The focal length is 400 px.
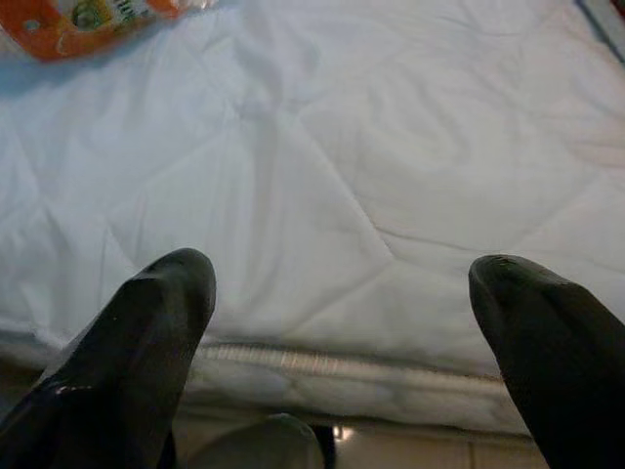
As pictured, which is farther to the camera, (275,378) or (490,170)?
(275,378)

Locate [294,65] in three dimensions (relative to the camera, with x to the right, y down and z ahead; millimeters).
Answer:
(-10, -86, 206)

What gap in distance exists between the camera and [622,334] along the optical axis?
2.55 inches

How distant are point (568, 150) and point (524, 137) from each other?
0.068 feet

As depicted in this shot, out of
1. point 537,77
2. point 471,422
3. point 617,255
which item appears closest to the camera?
point 617,255

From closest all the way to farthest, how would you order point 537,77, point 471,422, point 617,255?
point 617,255, point 537,77, point 471,422

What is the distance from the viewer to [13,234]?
18.7 cm

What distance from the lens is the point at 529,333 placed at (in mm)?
78

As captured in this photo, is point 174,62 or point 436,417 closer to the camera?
point 174,62

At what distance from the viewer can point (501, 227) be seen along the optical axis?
17.7 cm

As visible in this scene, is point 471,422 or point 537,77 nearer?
point 537,77

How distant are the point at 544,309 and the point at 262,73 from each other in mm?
177

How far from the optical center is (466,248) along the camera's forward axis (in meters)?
0.178

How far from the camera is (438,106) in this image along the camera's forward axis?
0.194 metres

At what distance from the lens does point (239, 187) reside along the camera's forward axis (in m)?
0.187

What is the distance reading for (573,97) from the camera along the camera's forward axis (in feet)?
0.645

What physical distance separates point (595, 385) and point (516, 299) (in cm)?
2.2

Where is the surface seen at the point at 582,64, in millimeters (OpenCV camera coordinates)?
(141, -86, 205)

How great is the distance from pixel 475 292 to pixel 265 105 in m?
0.140

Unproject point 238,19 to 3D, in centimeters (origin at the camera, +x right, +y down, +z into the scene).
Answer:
(-4.2, -11.8, 22.1)

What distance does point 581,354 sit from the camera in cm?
6.5

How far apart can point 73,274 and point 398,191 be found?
161 mm

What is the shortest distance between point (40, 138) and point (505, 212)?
0.741 feet
